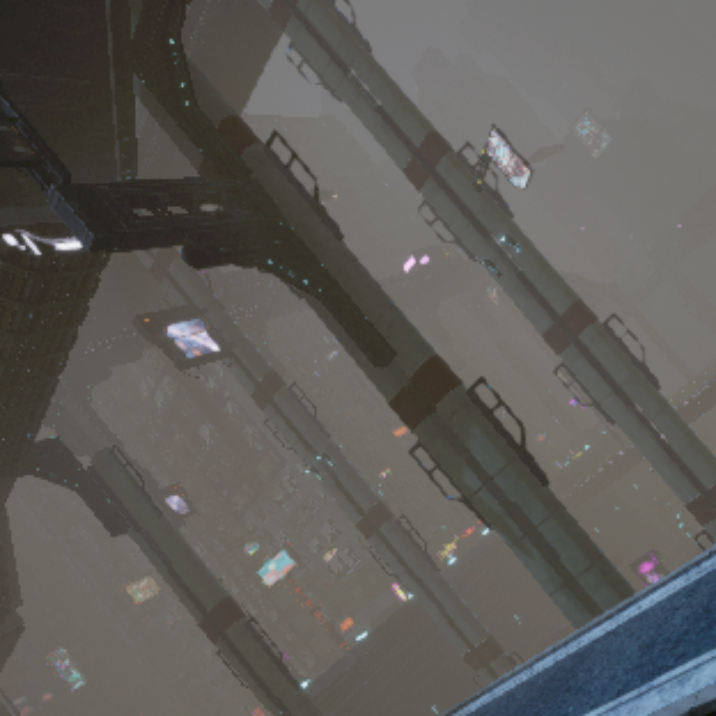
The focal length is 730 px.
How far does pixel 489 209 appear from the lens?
98.8ft

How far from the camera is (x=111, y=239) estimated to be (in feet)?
59.9

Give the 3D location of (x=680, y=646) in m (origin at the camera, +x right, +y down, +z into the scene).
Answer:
(3.76, 3.35, 7.67)

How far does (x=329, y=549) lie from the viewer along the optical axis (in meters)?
69.5

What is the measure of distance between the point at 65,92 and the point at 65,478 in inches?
615

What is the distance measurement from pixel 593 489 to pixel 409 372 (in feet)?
171

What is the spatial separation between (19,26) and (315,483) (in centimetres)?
5121

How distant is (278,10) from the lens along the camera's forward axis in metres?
34.5

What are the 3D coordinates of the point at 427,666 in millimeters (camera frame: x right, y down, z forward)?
(4872, 21486, 48175)

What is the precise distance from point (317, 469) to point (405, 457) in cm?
3819

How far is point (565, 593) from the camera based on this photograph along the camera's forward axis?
19103 millimetres

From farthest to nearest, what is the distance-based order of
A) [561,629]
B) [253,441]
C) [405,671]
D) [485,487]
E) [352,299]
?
[253,441], [561,629], [405,671], [352,299], [485,487]

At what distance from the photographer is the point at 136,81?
24948mm

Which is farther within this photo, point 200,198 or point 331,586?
point 331,586

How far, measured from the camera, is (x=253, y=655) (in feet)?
96.1

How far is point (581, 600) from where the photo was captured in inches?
745

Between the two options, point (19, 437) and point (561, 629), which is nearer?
point (19, 437)

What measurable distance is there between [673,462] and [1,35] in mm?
24666

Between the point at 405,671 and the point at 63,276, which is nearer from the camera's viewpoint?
the point at 63,276

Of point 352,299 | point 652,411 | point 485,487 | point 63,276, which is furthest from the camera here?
point 652,411

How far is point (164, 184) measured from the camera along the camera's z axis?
2018cm

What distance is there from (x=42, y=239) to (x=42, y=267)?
2.52 ft

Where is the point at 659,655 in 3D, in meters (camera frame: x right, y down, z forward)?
(3.62, 3.56, 7.92)
